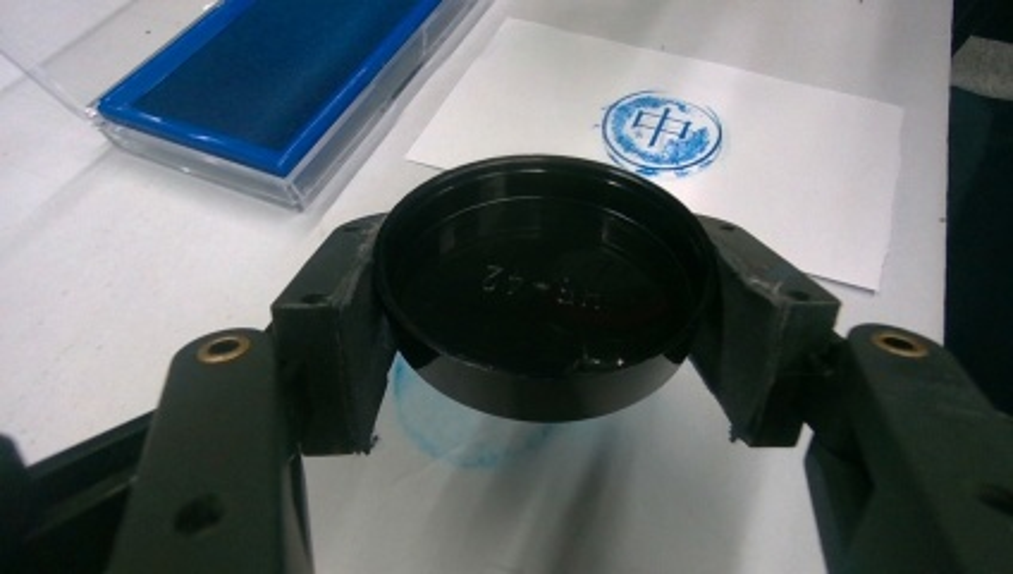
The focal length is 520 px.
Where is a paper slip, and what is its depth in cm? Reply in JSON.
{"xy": [768, 156], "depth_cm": 16.6}
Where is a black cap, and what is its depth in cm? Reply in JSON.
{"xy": [543, 297], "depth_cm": 8.4}
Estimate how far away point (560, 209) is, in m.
0.093
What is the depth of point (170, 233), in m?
0.166
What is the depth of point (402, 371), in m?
0.135
